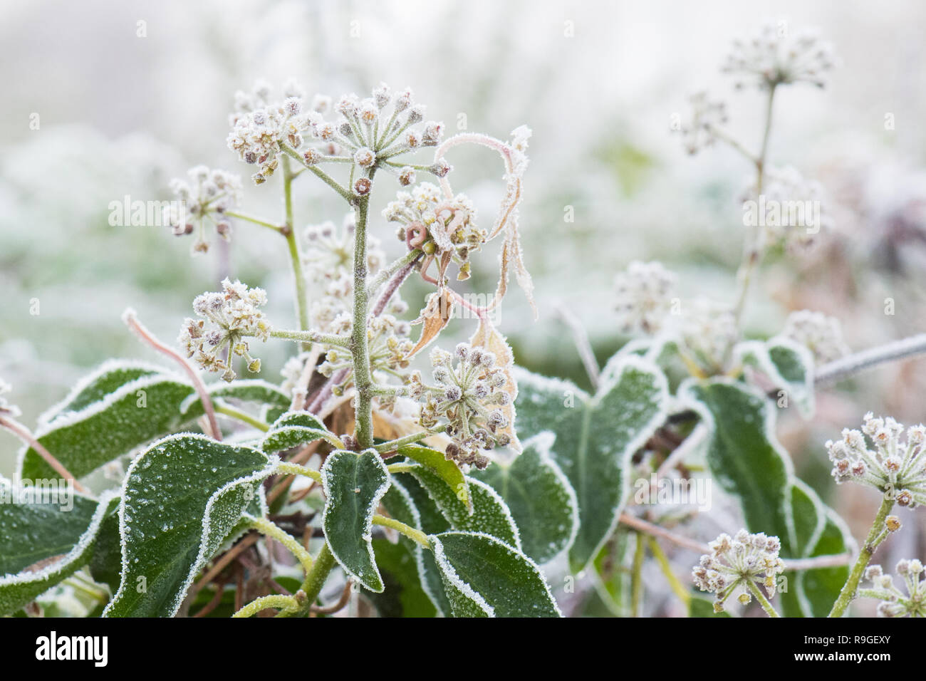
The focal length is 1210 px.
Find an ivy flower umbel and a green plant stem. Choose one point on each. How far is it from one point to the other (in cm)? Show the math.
Ivy flower umbel: pixel (465, 402), depth ~ 33.2 cm
Green plant stem: pixel (362, 332), depth ~ 33.6 cm
Difference in the image plane ~ 3.5 cm
Depth difference = 33.6 - 33.2 = 0.4 cm
Total distance = sqrt(difference in the image plane**2 + depth difference**2) = sqrt(3.5**2 + 0.4**2) = 3.5 cm
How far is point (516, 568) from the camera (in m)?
0.35
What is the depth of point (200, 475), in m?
0.34
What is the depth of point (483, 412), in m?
0.33
